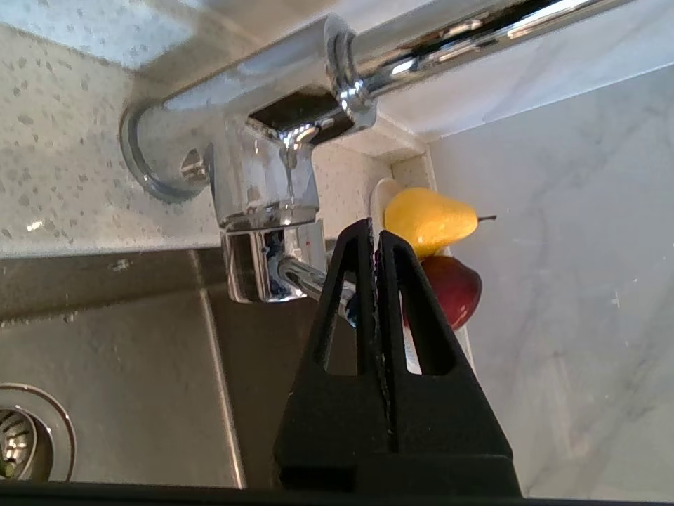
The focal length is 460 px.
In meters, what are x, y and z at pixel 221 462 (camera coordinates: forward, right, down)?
(0.497, -0.128, 0.232)

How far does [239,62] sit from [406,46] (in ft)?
0.242

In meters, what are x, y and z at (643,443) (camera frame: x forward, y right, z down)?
(0.455, 0.305, 0.189)

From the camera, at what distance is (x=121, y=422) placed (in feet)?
1.336

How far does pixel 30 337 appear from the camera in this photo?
357mm

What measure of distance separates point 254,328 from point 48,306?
0.206 meters

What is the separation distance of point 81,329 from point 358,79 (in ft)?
1.130

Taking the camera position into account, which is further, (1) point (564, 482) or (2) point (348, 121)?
(1) point (564, 482)

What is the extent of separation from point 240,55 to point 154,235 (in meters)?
0.105

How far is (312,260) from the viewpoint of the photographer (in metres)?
0.200

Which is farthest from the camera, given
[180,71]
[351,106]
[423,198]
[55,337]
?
[423,198]

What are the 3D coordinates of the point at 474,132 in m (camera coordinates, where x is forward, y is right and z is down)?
(0.519, 0.155, -0.136)

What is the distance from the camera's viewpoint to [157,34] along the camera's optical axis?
209mm

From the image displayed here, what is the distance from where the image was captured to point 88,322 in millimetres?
402

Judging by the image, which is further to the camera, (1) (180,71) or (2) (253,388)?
(2) (253,388)

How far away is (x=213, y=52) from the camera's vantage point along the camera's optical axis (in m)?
0.231

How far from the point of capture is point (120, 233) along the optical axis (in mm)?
211

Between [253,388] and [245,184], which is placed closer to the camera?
[245,184]

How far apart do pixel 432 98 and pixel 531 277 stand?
0.741 feet

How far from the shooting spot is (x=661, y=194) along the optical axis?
444mm

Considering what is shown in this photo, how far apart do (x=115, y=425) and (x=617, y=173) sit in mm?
536

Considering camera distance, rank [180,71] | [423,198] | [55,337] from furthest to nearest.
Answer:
1. [423,198]
2. [55,337]
3. [180,71]

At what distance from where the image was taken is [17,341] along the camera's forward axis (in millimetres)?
349
